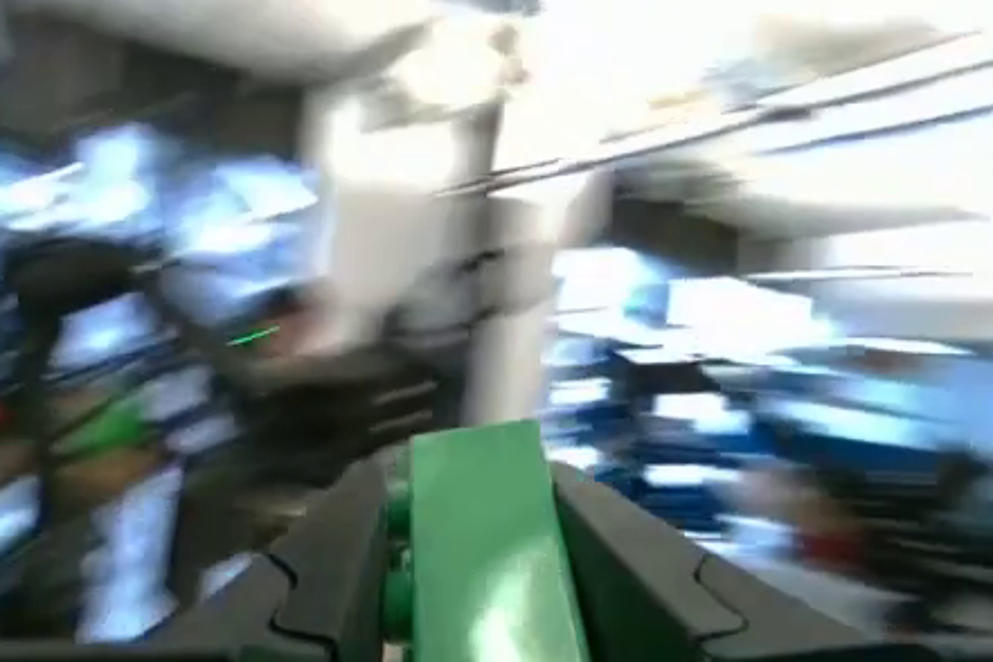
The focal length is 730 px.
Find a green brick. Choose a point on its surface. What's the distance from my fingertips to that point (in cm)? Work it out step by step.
Where the fingertips would meet: pixel (468, 498), depth ~ 11.0 cm
Green brick: pixel (491, 591), depth ~ 8.2 cm
Forward = object depth - fingertip depth = 8.2 - 11.0 = -2.8 cm
Right of the fingertips ~ 0.0 cm
Down from the fingertips ~ 0.6 cm
Distance = sqrt(forward**2 + right**2 + down**2) = sqrt((-2.8)**2 + 0.0**2 + 0.6**2) = 2.9 cm
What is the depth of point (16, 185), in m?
3.03
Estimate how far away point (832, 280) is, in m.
4.00
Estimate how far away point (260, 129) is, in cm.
342.4
